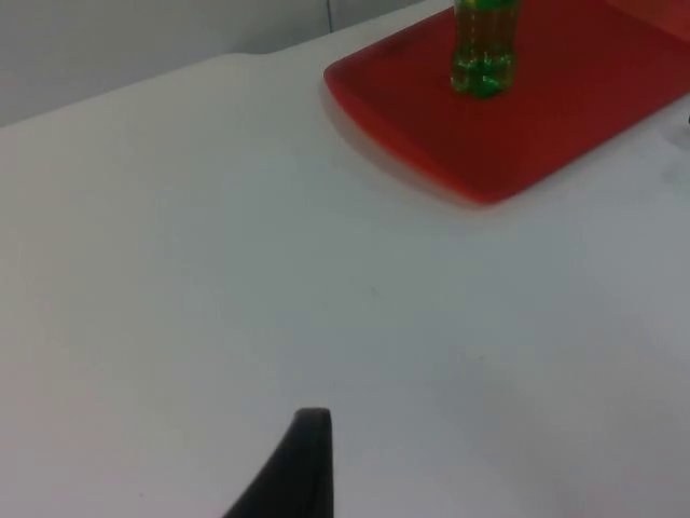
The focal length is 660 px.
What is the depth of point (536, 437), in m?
0.42
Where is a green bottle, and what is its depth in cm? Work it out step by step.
Pixel: (482, 69)
Endpoints: (456, 46), (514, 49)
Apparent span = sqrt((514 - 456)^2 + (49 - 46)^2) = 58 px
Physical span ≈ 5.4 cm
Distance = focal length * physical span / apparent span = 660 * 5.4 / 58 = 61.4 cm
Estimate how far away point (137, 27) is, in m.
0.69
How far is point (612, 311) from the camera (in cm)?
48.0
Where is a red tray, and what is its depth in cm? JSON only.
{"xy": [597, 69], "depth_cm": 66.6}
